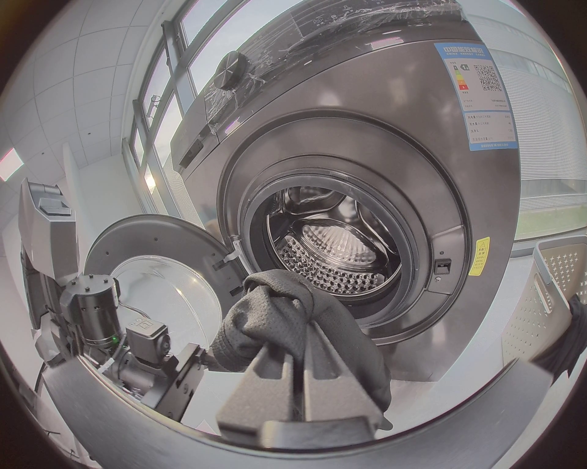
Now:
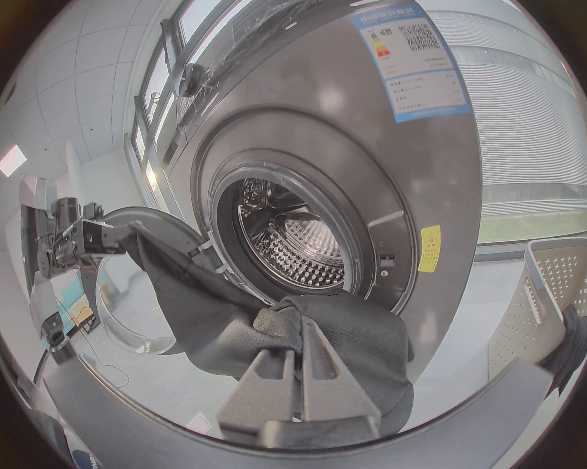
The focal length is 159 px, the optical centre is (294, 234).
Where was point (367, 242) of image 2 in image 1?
[428, 252]
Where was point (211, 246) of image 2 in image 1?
[237, 258]
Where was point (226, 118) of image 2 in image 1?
[282, 116]
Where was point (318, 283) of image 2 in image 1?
[347, 290]
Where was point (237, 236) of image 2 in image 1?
[264, 245]
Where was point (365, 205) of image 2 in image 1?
[432, 218]
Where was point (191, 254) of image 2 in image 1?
[215, 266]
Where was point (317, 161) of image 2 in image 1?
[391, 173]
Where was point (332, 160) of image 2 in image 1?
[406, 174]
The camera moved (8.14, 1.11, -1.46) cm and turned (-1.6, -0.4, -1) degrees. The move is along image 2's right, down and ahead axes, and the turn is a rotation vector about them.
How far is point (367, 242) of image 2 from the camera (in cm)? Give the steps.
In image 1: (428, 252)
Lens distortion: too large to triangulate
Depth ≈ 17.6 cm
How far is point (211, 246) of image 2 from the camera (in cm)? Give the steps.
In image 1: (237, 258)
Lens distortion: too large to triangulate
Depth ≈ 39.6 cm
